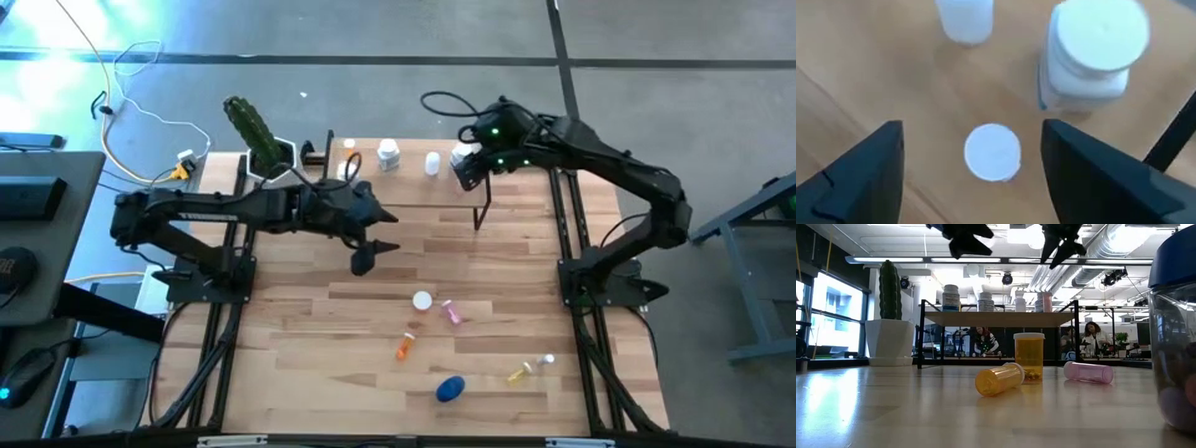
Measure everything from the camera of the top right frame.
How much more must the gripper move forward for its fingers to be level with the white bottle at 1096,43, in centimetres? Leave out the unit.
6.7
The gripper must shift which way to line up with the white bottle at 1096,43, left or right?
right
